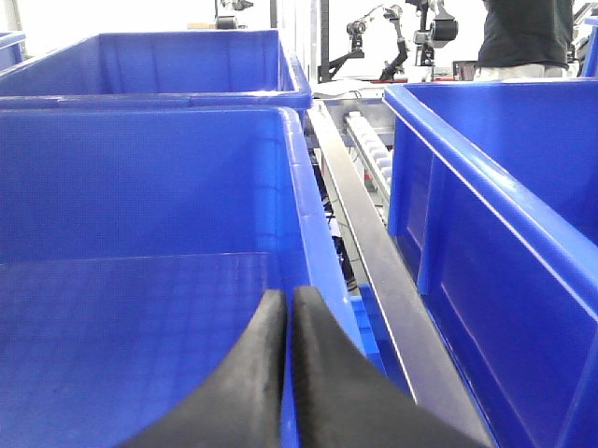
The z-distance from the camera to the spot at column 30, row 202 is 444 millimetres.
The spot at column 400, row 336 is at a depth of 362 millimetres.
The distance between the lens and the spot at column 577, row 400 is 218 millimetres.
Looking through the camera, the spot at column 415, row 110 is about 393 millimetres away.
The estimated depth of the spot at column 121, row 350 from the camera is 369 millimetres.
